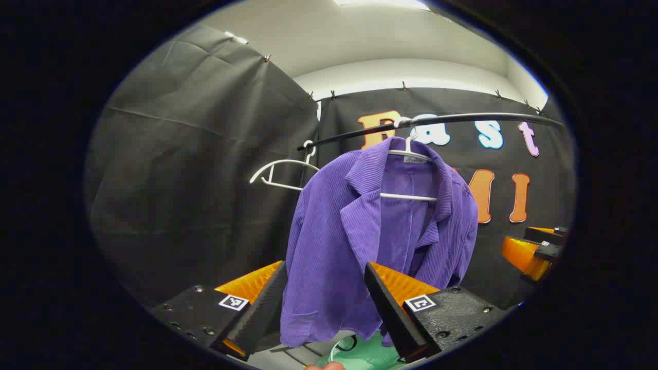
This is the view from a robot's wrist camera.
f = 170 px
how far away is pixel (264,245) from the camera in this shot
687 millimeters
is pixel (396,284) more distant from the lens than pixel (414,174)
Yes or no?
No
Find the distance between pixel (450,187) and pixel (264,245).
754 millimeters
